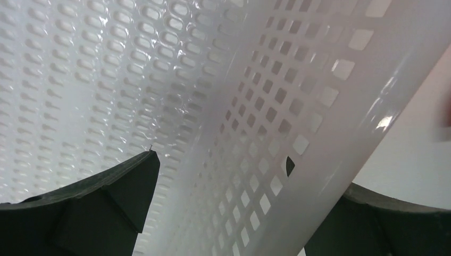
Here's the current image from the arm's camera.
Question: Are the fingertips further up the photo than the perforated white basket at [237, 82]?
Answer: No

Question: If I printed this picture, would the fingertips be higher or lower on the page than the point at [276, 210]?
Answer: Higher

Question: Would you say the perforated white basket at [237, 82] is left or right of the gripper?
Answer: Right

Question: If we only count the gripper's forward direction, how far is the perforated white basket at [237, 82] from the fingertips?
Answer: 4.3 centimeters

